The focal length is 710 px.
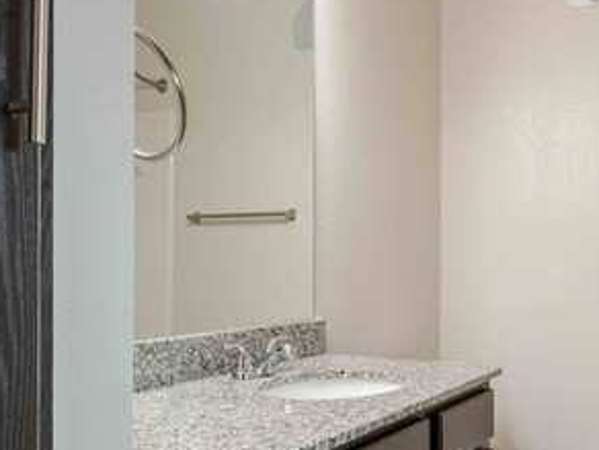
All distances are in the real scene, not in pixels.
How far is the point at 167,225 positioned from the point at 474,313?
141 centimetres

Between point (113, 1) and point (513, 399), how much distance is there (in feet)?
7.47

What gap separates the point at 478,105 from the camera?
8.97 ft

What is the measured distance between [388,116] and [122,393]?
1892 millimetres

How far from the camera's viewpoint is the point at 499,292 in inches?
104

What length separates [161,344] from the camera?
1.63 meters

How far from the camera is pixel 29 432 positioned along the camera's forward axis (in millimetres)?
611

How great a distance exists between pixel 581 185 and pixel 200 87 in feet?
4.72

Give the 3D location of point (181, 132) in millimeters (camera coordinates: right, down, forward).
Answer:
(-276, -220, 1776)

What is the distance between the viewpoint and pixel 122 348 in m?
0.72

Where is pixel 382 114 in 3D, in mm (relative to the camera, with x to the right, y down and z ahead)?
(291, -378, 2434)

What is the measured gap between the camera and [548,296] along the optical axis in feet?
8.25

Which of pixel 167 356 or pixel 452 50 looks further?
pixel 452 50

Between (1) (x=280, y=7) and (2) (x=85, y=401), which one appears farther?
(1) (x=280, y=7)

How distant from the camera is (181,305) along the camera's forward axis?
1729 mm

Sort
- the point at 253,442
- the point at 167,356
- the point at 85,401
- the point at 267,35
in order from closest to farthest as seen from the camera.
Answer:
the point at 85,401, the point at 253,442, the point at 167,356, the point at 267,35

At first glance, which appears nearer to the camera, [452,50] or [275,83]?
[275,83]

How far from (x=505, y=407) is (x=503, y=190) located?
2.74ft

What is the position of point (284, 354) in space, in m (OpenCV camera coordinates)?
(-0.04, 0.34, 1.86)

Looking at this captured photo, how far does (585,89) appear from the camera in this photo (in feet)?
8.16

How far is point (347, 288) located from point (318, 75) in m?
0.66

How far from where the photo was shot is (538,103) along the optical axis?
8.50 ft

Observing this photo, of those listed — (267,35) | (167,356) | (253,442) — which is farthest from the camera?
(267,35)
